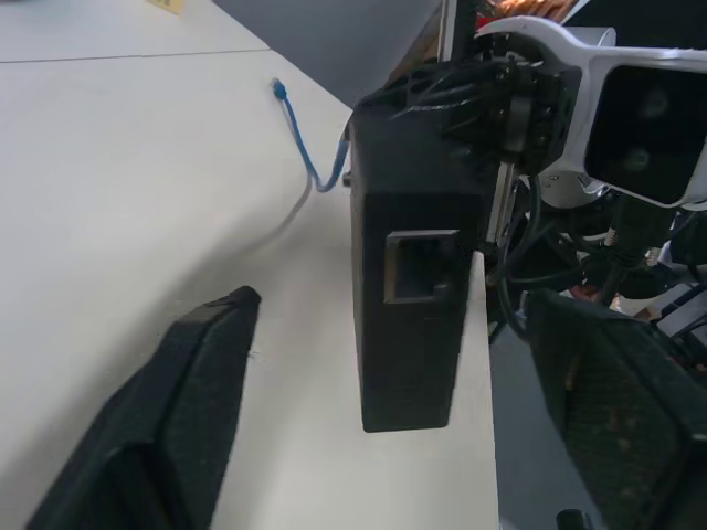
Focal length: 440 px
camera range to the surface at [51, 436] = 5.7 in
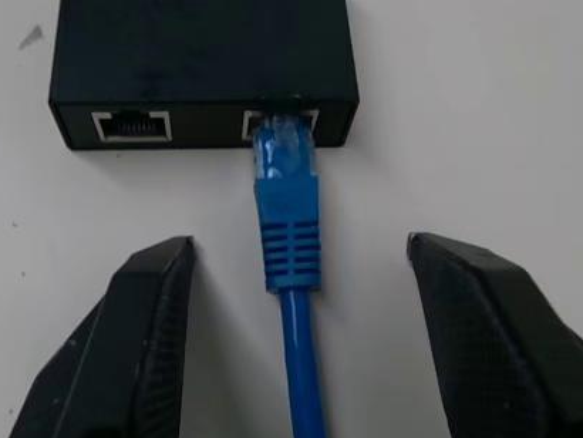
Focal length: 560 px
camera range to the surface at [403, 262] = 4.6 in
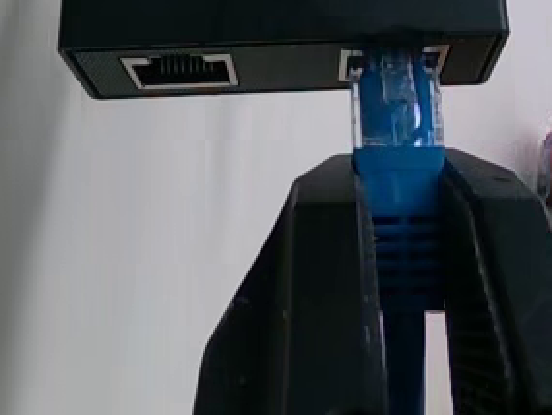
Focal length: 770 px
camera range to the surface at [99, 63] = 4.7 in
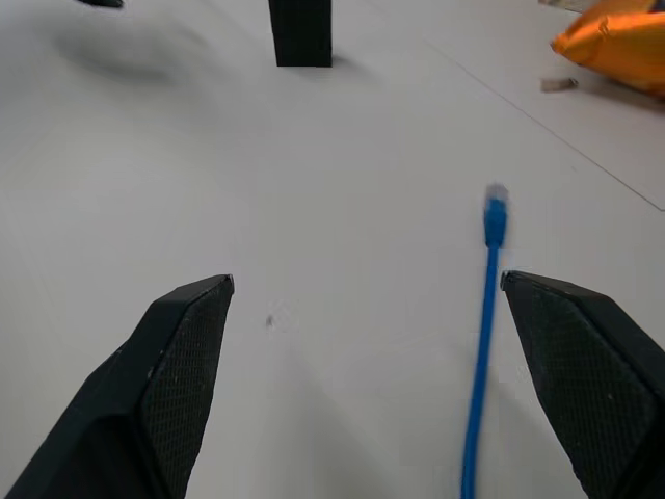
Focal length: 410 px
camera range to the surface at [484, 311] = 7.4 in
